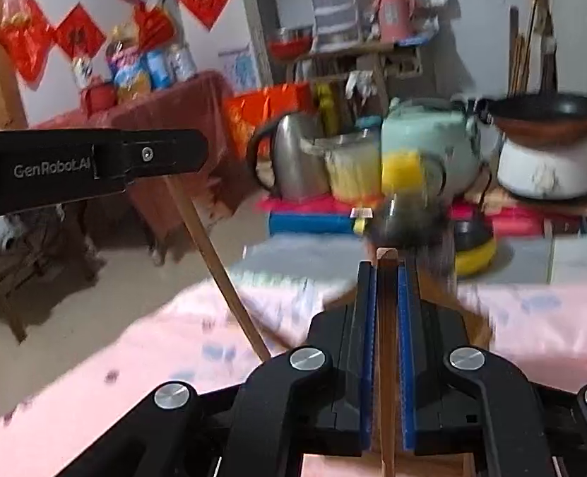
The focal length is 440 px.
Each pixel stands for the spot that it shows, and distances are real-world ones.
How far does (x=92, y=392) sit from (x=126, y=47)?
162.2cm

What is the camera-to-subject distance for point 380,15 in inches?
72.89

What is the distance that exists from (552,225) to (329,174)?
0.54 metres

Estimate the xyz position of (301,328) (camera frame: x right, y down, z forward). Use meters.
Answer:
(0.009, 0.124, 0.594)

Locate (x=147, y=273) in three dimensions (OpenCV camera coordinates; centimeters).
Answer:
(-70.5, 18.2, 200.7)

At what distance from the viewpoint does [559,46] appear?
5.428 feet

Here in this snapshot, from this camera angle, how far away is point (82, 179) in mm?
97

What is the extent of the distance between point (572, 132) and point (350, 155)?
495 millimetres

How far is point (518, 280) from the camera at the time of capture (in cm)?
59.1

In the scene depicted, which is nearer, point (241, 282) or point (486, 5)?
point (241, 282)

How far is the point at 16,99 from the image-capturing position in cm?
203.9

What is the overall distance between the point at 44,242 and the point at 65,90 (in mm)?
1082

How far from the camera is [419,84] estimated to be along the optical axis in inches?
79.73

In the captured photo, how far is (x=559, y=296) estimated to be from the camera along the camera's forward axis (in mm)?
487

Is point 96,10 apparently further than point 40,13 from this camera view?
Yes

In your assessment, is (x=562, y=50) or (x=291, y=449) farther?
(x=562, y=50)

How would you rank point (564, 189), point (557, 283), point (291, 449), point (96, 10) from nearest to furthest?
point (291, 449), point (557, 283), point (564, 189), point (96, 10)

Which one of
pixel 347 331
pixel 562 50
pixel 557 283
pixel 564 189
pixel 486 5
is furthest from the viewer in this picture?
pixel 486 5

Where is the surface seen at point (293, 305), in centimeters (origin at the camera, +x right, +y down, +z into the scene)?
(-0.2, 9.9, 64.3)

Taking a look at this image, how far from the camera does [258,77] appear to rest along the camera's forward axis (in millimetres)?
2349

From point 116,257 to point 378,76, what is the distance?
1658mm

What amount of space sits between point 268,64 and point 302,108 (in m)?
0.57

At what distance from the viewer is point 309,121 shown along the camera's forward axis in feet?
3.52
